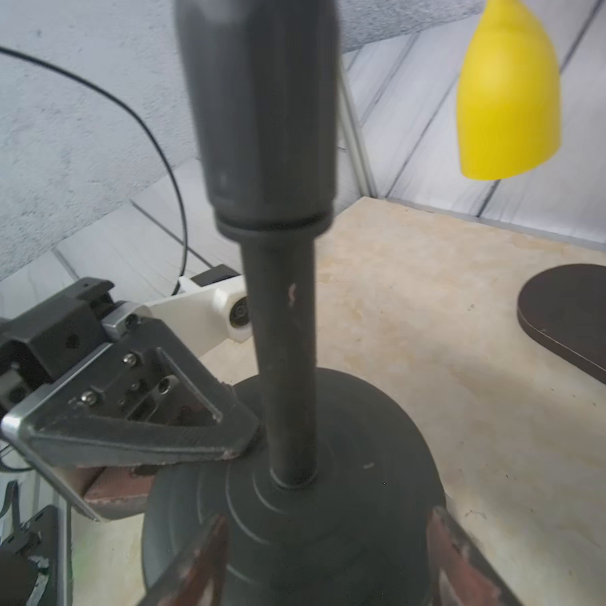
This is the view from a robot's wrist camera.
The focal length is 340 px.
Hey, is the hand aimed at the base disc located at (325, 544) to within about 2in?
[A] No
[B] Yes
[B] Yes
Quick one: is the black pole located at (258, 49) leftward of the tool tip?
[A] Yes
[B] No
[A] Yes
